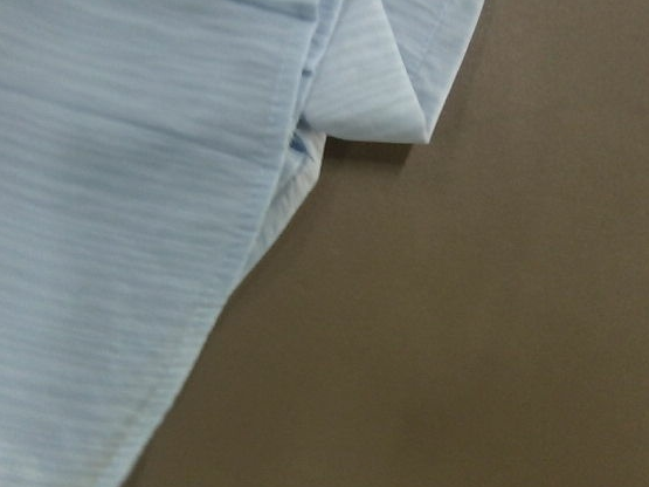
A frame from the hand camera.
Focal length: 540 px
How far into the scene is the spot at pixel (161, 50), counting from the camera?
It's 0.186 m away.

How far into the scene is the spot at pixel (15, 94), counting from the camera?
It's 0.179 m away.

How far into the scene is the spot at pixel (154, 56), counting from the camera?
It's 0.185 m away.

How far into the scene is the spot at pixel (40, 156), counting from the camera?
It's 0.180 m away.

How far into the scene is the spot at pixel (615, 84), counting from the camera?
It's 0.214 m away.

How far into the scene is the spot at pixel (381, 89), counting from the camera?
It's 0.188 m away.

